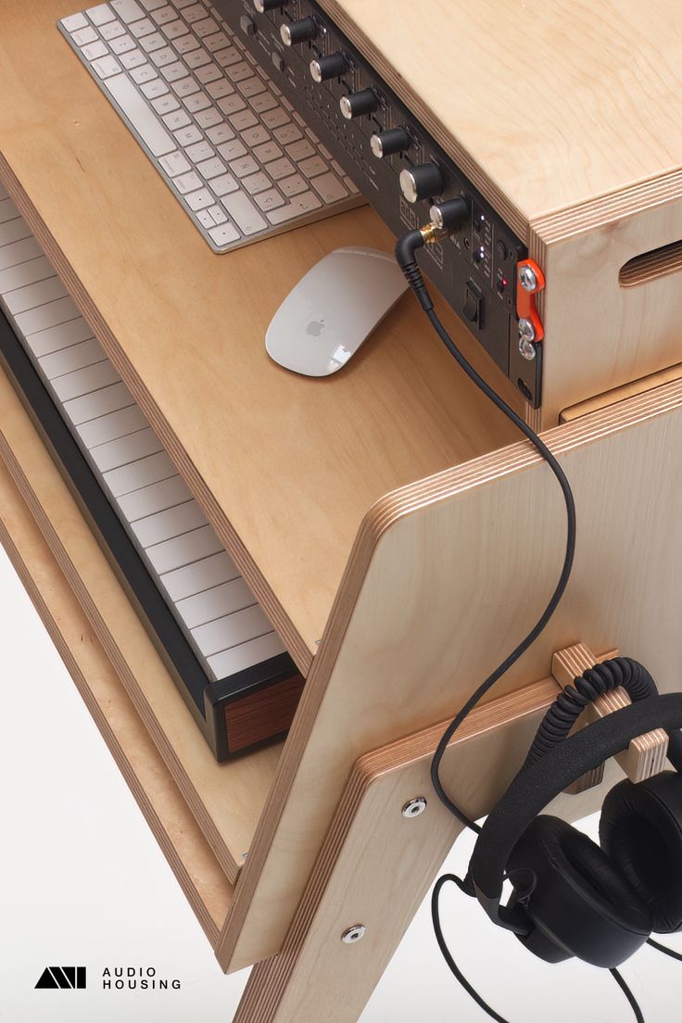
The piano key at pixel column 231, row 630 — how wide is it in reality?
0.02 m
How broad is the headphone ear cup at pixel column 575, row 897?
Maybe 0.09 m.
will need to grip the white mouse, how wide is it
It measures about 0.06 m.
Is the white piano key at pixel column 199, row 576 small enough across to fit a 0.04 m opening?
Yes.
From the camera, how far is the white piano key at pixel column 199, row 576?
Depth: 1.44 m.
